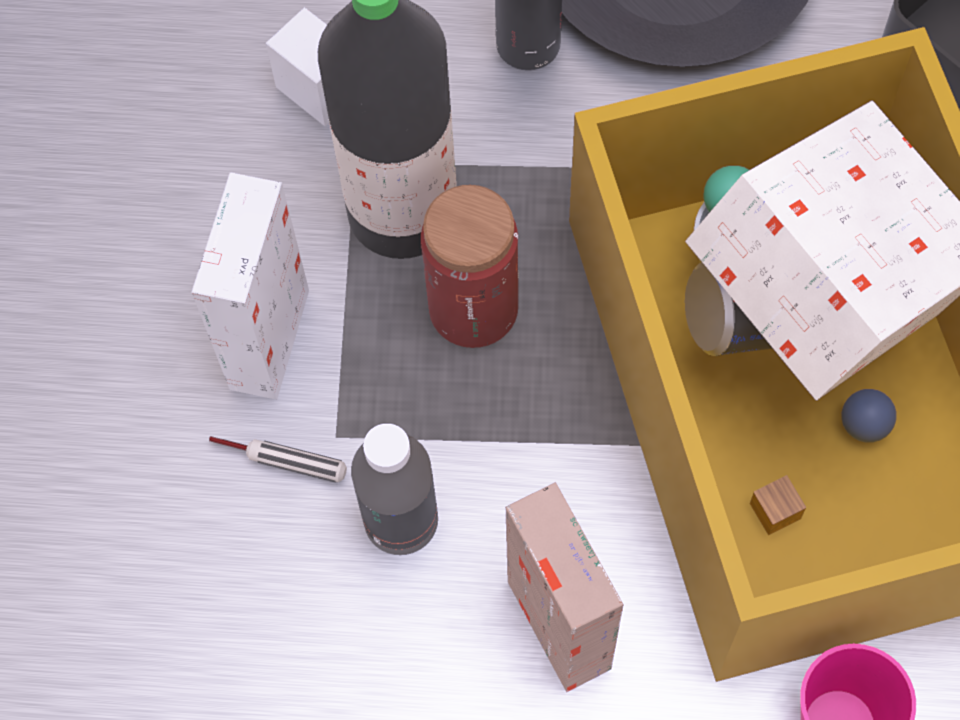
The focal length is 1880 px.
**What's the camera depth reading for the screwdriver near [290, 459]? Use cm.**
Measured from the camera, the screwdriver near [290, 459] is 139 cm away.

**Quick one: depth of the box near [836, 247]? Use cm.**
The range from the camera to the box near [836, 247] is 120 cm.

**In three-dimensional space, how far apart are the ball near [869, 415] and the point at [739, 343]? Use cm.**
The ball near [869, 415] and the point at [739, 343] sit about 14 cm from each other.

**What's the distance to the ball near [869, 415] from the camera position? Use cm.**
Seen from the camera, the ball near [869, 415] lies at a depth of 137 cm.

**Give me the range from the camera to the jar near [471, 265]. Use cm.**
The jar near [471, 265] lies at roughly 130 cm from the camera.

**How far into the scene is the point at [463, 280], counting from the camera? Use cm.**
From the viewpoint of this photo, the point at [463, 280] is 132 cm away.

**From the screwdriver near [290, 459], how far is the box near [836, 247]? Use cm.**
The 3D distance between the screwdriver near [290, 459] and the box near [836, 247] comes to 44 cm.

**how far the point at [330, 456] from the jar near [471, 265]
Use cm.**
The jar near [471, 265] lies at a distance from the point at [330, 456] of about 20 cm.

